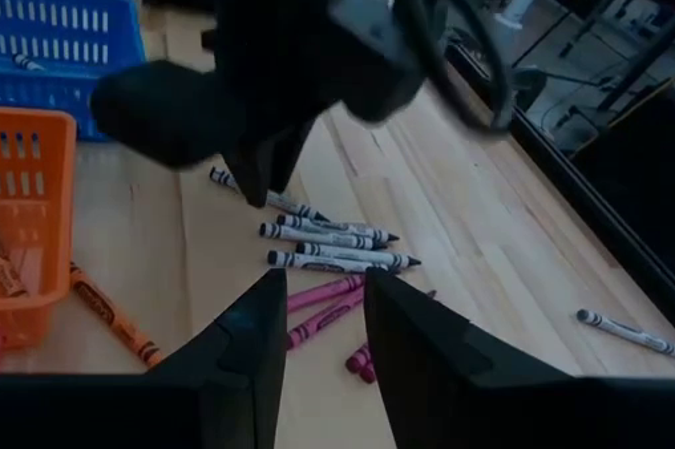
> Working right-to-left across the frame, which of the magenta crayon at (335, 288) and the grey-white crayon at (591, 318) gets handled last, the grey-white crayon at (591, 318) or the magenta crayon at (335, 288)?
the magenta crayon
> As a diptych made by cutting this image in two, which panel shows the grey-white crayon at (591, 318), left or right?
right
